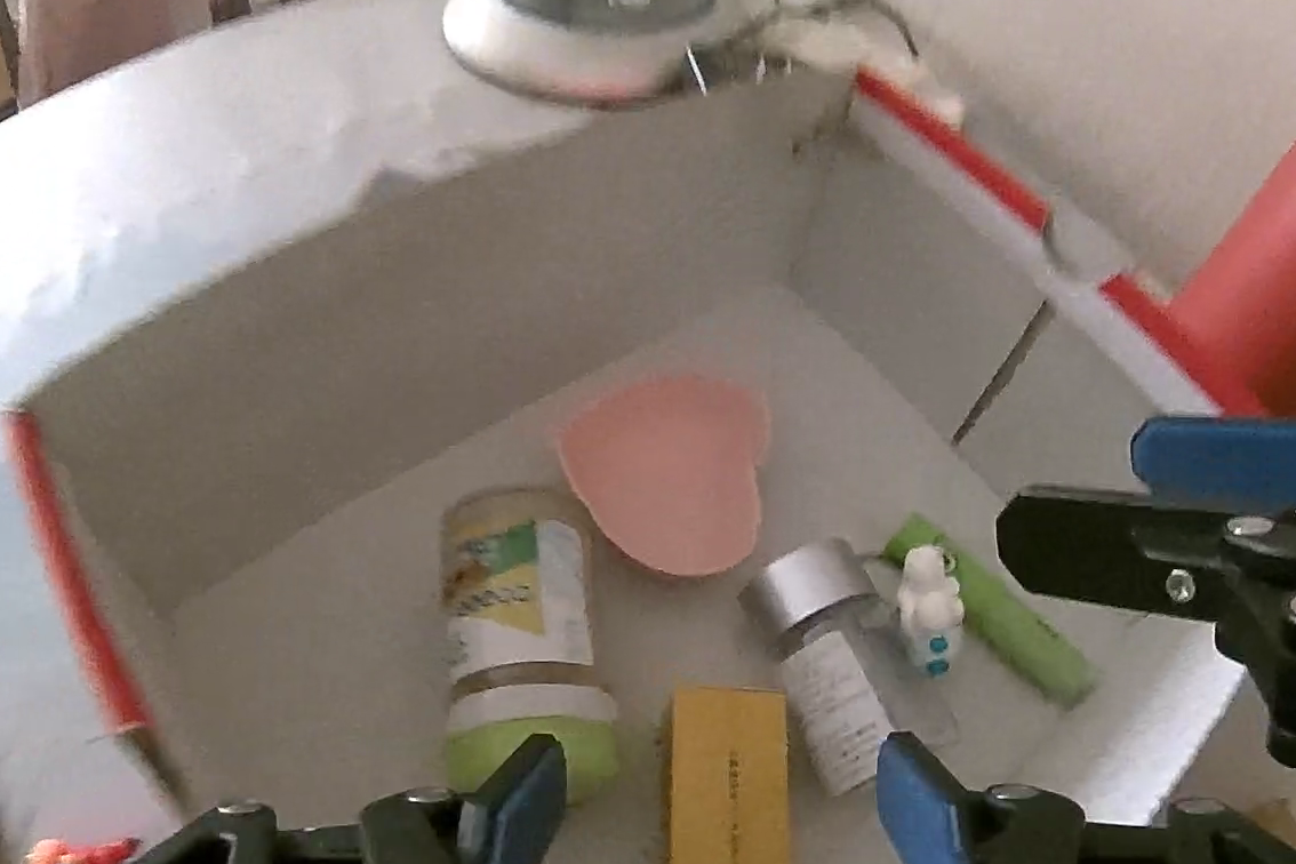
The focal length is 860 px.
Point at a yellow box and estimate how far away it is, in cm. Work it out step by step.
Location: (728, 737)
Edges: (666, 822), (789, 822)
Size in the image = 789 − 666 = 123 px
Real size ≈ 3.0 cm
Depth = focal length × real size / size in the image = 860 × 3.0 / 123 = 21.0 cm
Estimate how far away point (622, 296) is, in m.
0.279
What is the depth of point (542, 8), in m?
0.382
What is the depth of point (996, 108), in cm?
50.0
